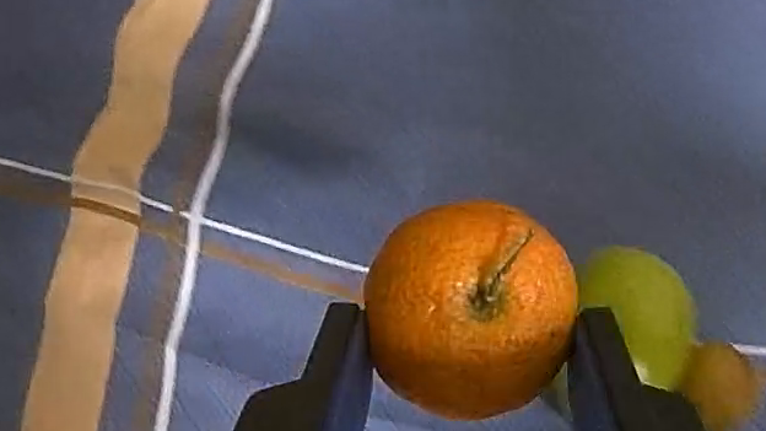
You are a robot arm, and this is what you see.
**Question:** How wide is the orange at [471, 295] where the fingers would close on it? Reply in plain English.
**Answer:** Approximately 31 mm.

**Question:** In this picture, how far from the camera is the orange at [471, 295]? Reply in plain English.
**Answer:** The camera is 105 mm from the orange at [471, 295].

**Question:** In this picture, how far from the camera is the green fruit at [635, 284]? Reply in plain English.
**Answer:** It's roughly 184 mm from the lens.

